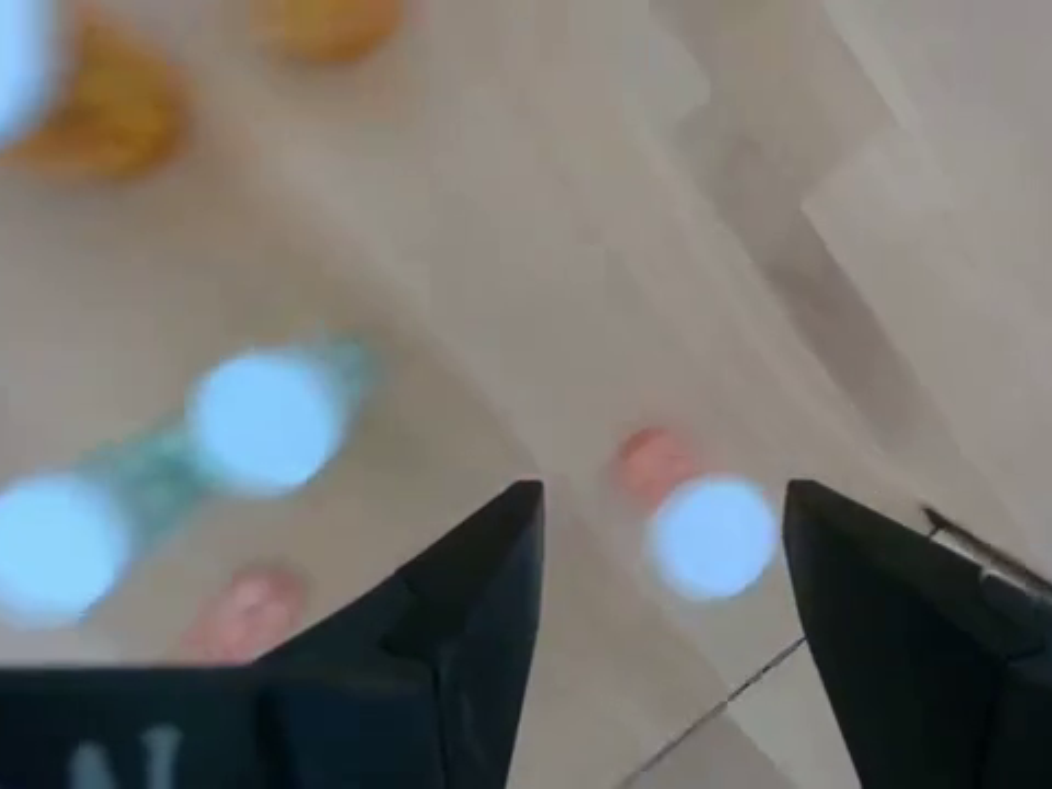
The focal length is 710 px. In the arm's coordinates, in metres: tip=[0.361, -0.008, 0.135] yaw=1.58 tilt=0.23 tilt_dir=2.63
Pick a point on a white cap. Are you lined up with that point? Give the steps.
White cap: at (47, 540)
Going straight down, the gripper lands at: (597, 404)
Offset right in the picture ≈ -0.110 m
Offset up in the picture ≈ -0.011 m
Picture right, in the arm's axes = (cos(yaw), sin(yaw)) = (cos(1.58), sin(1.58)) = (-0.009, 1.000)
Picture up, in the arm's axes = (-sin(yaw), cos(yaw)) = (-1.000, -0.009)
Move = offset right × picture right + offset up × picture up = -0.110 × (-0.009, 1.000) + (-0.011) × (-1.000, -0.009) = (0.012, -0.110) m
Goal = tip + move = (0.361, -0.008) + (0.012, -0.110) = (0.373, -0.118) m
Distance to move = √(0.012² + (-0.110)²) = 0.111 m
Lined up (within 0.02 m)? 0.111 ≥ 0.02, so no
